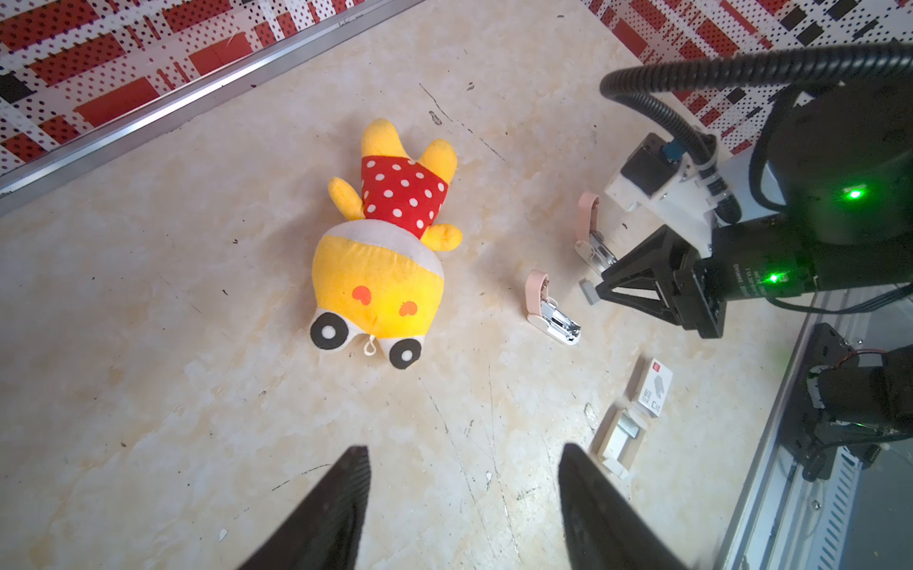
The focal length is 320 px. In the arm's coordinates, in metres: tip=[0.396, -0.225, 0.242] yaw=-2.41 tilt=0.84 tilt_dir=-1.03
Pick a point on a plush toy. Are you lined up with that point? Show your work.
Plush toy: pixel (378, 274)
Going straight down, the gripper lands at: (409, 426)
Offset right in the image ≈ -0.034 m
Offset up in the image ≈ 0.110 m
Image right, in the arm's axes = (cos(yaw), sin(yaw)) = (cos(-2.41), sin(-2.41)) = (-0.744, -0.668)
Image up, in the arm's axes = (-sin(yaw), cos(yaw)) = (0.668, -0.744)
Move = offset right × image right + offset up × image up = -0.034 × (-0.744, -0.668) + 0.110 × (0.668, -0.744) = (0.099, -0.059) m
New position = tip + move = (0.396, -0.225) + (0.099, -0.059) = (0.495, -0.284) m
Distance to move = √(0.099² + (-0.059)²) = 0.115 m
Lined up (within 0.02 m)? 0.115 ≥ 0.02, so no
